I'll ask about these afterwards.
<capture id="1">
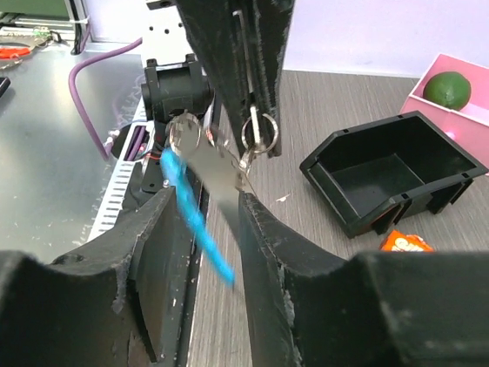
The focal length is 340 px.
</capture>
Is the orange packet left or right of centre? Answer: right
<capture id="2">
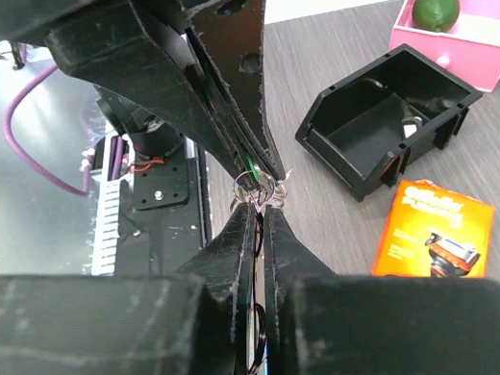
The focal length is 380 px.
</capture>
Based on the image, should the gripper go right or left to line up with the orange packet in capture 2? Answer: right
